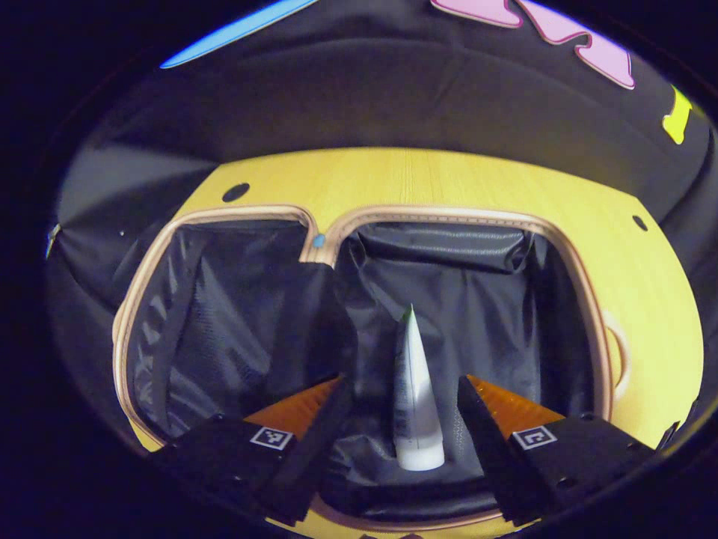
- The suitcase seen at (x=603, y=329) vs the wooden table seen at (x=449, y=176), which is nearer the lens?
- The suitcase is nearer.
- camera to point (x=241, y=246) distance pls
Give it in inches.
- I'd say 9.1 inches.
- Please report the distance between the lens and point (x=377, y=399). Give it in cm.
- 17.1 centimetres, roughly.
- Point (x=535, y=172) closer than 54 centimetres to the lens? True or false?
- true
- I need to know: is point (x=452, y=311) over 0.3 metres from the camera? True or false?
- false
